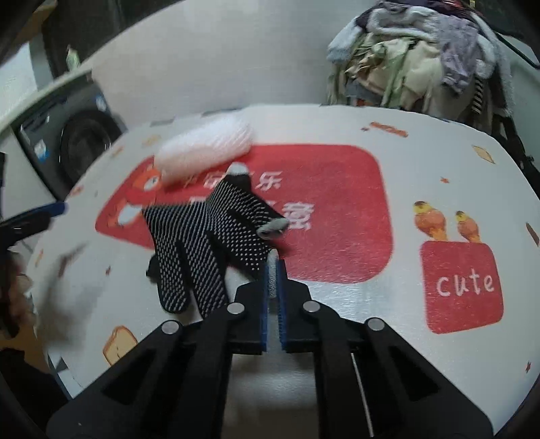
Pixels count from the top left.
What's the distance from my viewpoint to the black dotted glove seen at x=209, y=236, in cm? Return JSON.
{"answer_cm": 14.8}
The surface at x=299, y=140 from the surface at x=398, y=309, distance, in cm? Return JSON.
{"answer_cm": 22.9}
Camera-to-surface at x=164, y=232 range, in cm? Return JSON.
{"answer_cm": 15.0}
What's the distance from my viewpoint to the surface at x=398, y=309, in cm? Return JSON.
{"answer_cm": 10.9}
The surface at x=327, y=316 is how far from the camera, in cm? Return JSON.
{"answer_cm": 6.9}
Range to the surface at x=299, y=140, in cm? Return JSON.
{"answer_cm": 26.3}
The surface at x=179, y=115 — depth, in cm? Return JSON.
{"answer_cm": 98.7}
